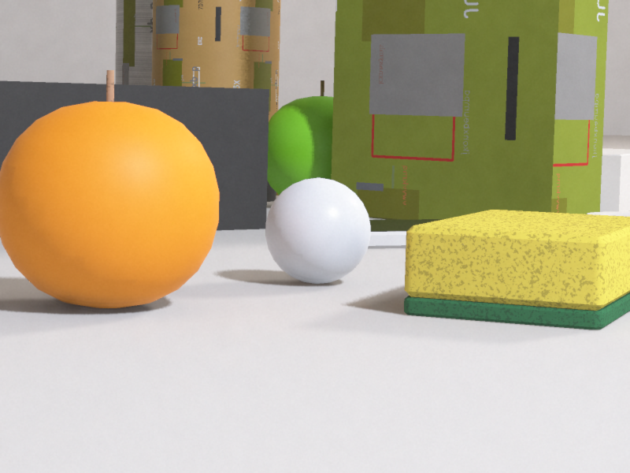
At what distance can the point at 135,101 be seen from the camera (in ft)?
2.50

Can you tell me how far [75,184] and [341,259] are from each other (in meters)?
0.13

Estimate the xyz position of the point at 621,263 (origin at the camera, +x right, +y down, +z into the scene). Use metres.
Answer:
(0.100, 0.009, 0.490)

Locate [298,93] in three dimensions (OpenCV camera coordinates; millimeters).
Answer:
(-42, -374, 3935)

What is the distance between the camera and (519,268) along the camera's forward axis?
0.47m

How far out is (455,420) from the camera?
1.074ft

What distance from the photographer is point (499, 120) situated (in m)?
0.85

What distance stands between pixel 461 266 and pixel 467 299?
0.036 ft

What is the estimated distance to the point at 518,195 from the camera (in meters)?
0.84

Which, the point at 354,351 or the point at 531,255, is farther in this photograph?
the point at 531,255

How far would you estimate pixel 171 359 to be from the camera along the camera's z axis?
395 millimetres

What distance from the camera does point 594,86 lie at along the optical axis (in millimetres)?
861

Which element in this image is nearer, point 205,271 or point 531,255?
point 531,255

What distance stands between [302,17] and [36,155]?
3498 millimetres

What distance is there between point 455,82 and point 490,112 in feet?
0.10

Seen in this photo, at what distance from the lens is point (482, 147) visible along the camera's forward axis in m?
0.86

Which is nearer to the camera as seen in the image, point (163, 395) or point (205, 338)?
point (163, 395)

